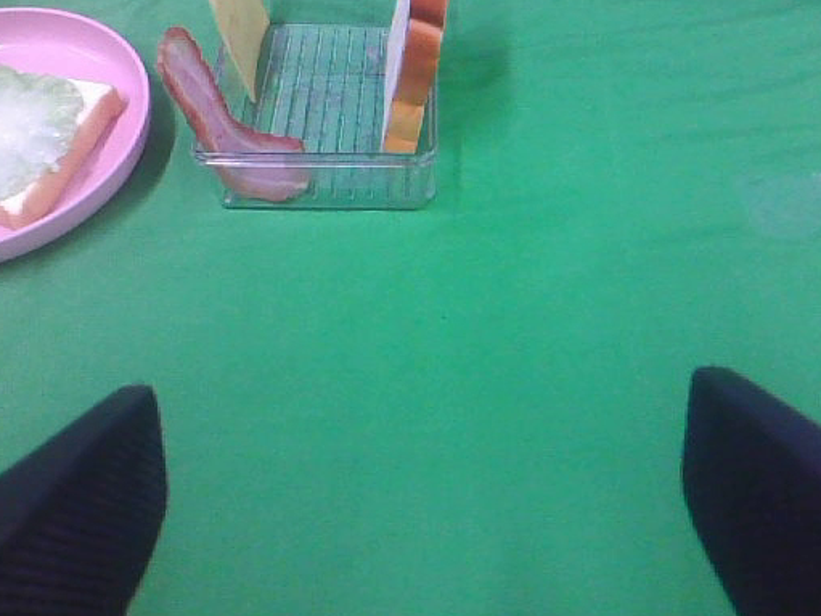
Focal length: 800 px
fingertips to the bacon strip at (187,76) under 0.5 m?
Yes.

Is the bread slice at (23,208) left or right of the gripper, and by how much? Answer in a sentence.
Lining my fingers up with the bread slice at (23,208) takes a sideways move of 0.205 m left.

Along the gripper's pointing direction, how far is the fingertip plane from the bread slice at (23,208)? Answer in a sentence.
The forward offset of the bread slice at (23,208) from the gripper's fingertips along the approach axis is 0.316 m.

